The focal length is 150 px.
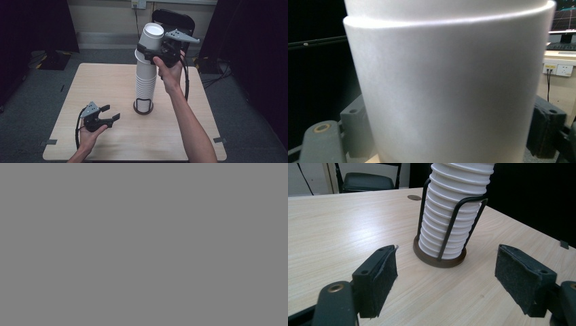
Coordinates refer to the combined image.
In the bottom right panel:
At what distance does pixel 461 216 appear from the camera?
8.38 inches

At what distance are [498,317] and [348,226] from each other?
1.043 ft

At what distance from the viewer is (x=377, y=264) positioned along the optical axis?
2.91 inches

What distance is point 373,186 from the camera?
115.2 cm

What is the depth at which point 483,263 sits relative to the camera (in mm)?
296

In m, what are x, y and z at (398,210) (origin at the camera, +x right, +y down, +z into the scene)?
(-0.091, -0.093, 0.404)

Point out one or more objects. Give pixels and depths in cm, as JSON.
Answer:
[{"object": "holder", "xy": [439, 256], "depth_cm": 25.0}]

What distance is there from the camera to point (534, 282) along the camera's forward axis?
0.068m

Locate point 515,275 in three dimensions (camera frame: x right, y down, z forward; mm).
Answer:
(46, 17, 81)

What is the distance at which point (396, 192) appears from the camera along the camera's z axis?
51.0 cm

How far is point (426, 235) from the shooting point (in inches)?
9.82

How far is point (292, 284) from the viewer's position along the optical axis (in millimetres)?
188

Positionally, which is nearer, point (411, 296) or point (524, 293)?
point (524, 293)

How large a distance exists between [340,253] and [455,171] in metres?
0.218

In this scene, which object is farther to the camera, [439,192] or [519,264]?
[439,192]

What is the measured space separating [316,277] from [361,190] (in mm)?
1083

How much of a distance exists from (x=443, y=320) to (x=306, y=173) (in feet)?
5.108

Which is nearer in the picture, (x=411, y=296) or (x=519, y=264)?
(x=519, y=264)
